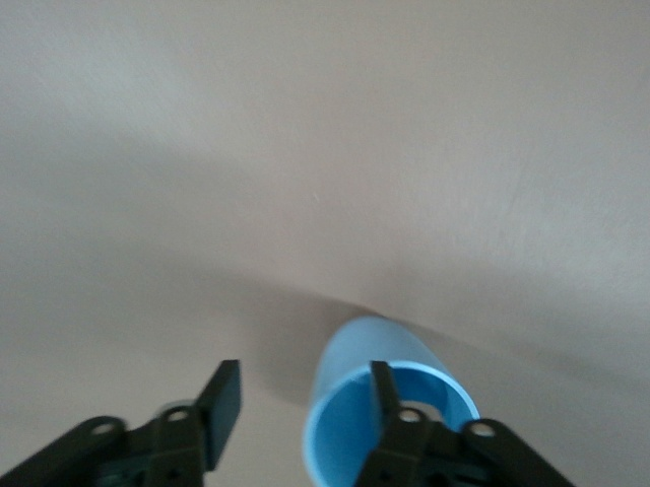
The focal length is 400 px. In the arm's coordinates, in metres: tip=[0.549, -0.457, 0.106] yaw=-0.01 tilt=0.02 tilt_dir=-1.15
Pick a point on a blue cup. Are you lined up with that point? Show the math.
Blue cup: at (339, 436)
Spot straight below the gripper: (311, 325)
Offset right in the picture: about 0.015 m
Offset up in the picture: about -0.039 m
Picture right, in the arm's axes = (cos(yaw), sin(yaw)) = (cos(-0.01), sin(-0.01)) = (1.000, -0.010)
Picture up, in the arm's axes = (-sin(yaw), cos(yaw)) = (0.010, 1.000)
Move = offset right * picture right + offset up * picture up = 0.015 * (1.000, -0.010) + (-0.039) * (0.010, 1.000) = (0.015, -0.039) m
Goal = tip + move = (0.549, -0.457) + (0.015, -0.039) = (0.564, -0.496) m
Length of the move = sqrt(0.015^2 + (-0.039)^2) = 0.042 m
Lined up (within 0.02 m)? 0.042 >= 0.02, so no
